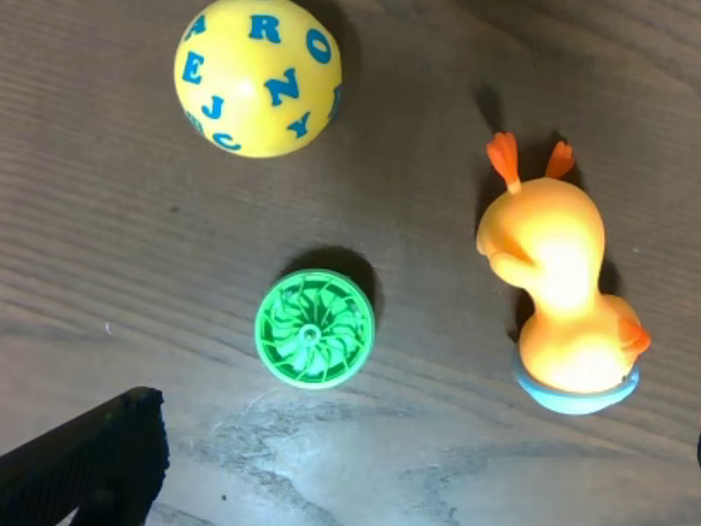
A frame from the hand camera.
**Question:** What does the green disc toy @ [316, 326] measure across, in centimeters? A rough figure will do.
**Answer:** 5

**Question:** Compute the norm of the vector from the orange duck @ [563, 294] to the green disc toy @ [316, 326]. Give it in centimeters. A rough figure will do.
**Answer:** 10

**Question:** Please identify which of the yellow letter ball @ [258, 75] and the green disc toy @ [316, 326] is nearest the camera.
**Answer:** yellow letter ball

